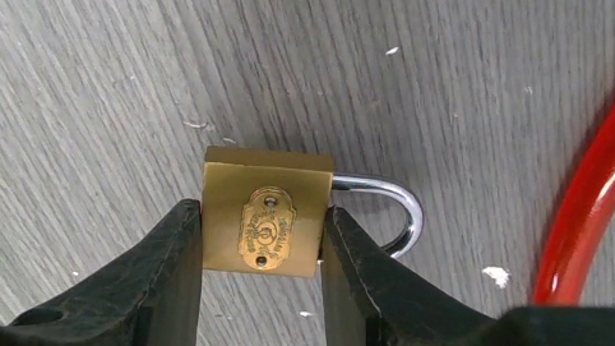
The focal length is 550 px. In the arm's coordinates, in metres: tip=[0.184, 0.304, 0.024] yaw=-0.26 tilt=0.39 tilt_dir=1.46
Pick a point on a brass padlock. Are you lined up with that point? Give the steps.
Brass padlock: at (266, 187)
Where the gripper would land: (263, 216)
Gap right in the picture ≈ 0.001 m
Gap up in the picture ≈ 0.014 m
Picture right, in the arm's axes = (cos(yaw), sin(yaw)) = (cos(-0.26), sin(-0.26)) = (0.966, -0.257)
Picture up, in the arm's axes = (-sin(yaw), cos(yaw)) = (0.257, 0.966)
Move = gap right · picture right + gap up · picture up = 0.001 · (0.966, -0.257) + 0.014 · (0.257, 0.966) = (0.005, 0.013) m
New position = tip + move = (0.184, 0.304) + (0.005, 0.013) = (0.189, 0.317) m
Length of the move = √(0.005² + 0.013²) = 0.014 m
Lined up (within 0.02 m)? 0.014 < 0.02, so yes
